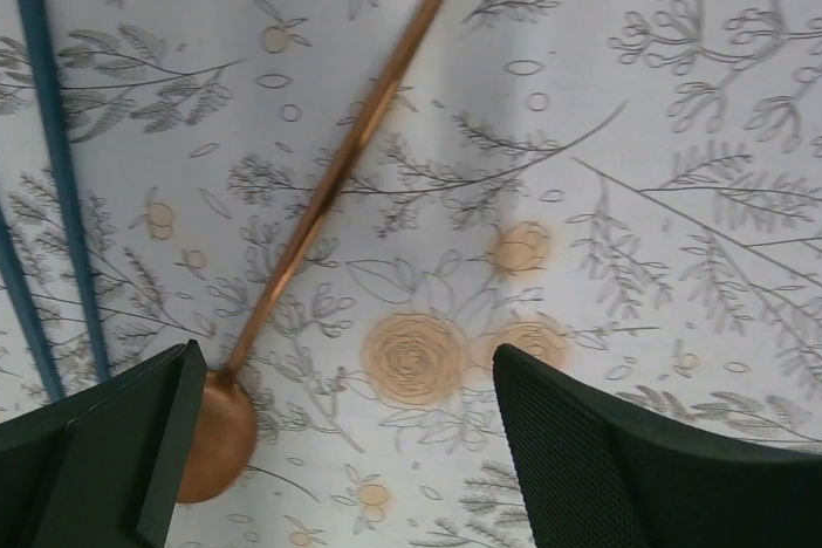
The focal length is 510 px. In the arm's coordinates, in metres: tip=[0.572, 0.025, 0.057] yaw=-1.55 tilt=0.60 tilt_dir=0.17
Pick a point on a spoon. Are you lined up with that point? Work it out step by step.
Spoon: at (224, 439)
Spot straight below the gripper: (357, 309)
Gap right in the picture ≈ -0.050 m
Gap up in the picture ≈ -0.051 m
Picture right, in the arm's axes = (cos(yaw), sin(yaw)) = (cos(-1.55), sin(-1.55)) = (0.021, -1.000)
Picture up, in the arm's axes = (-sin(yaw), cos(yaw)) = (1.000, 0.021)
Move = gap right × picture right + gap up × picture up = -0.050 × (0.021, -1.000) + (-0.051) × (1.000, 0.021) = (-0.052, 0.049) m
New position = tip + move = (0.572, 0.025) + (-0.052, 0.049) = (0.520, 0.074) m
Length of the move = √((-0.052)² + 0.049²) = 0.071 m
Lined up (within 0.02 m)? 0.071 ≥ 0.02, so no
